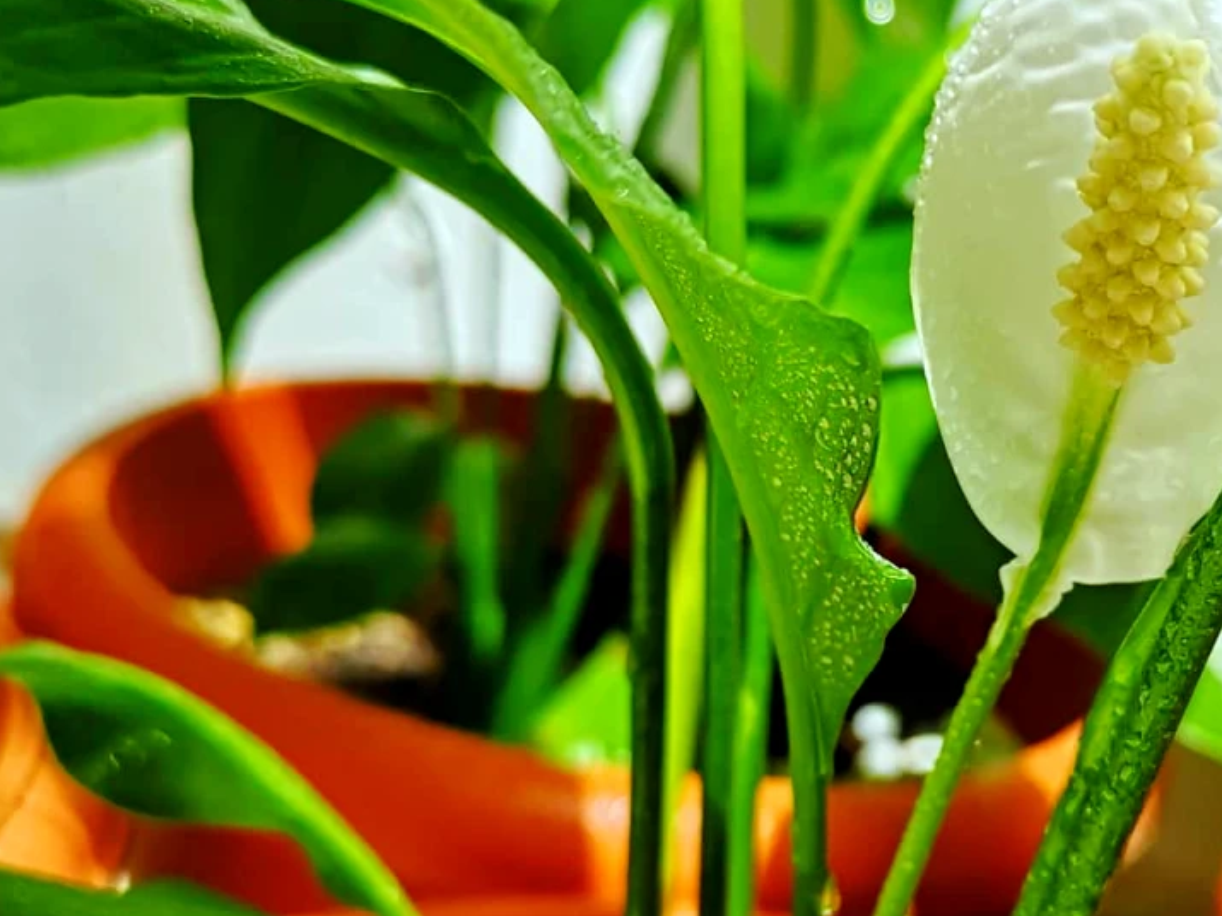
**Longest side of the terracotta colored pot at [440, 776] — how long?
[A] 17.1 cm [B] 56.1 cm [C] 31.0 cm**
A

